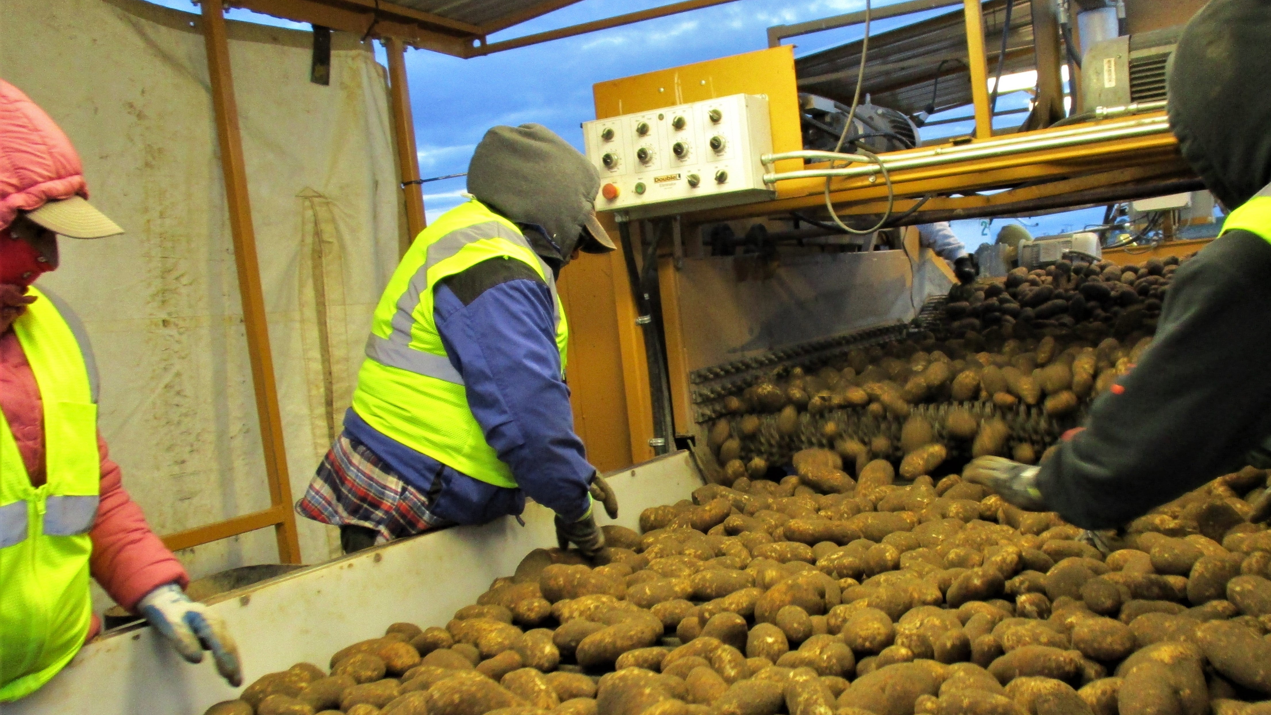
Does the wooden post at pixel (248, 276) sit beyond the 7 m mark from the camera? Answer: No
Find the real distance, not the image one, between the work glove at pixel (192, 629) and the wooden post at pixel (248, 276). Answer: The Euclidean distance from the work glove at pixel (192, 629) to the wooden post at pixel (248, 276) measures 1.93 m.
What is the depth value of the work glove at pixel (192, 629)? Answer: The range from the camera to the work glove at pixel (192, 629) is 2.27 m.
Depth to pixel (438, 453), please. Answer: Seen from the camera, pixel (438, 453) lies at a depth of 2.79 m.
What distance is pixel (34, 53) from the camera at? Answer: From the lens, pixel (34, 53) is about 3.51 m away.
Based on this photo, what's the distance between the control panel box at pixel (681, 156) and pixel (844, 423)? Answer: As the crow flies, the control panel box at pixel (681, 156) to pixel (844, 423) is 0.81 m.
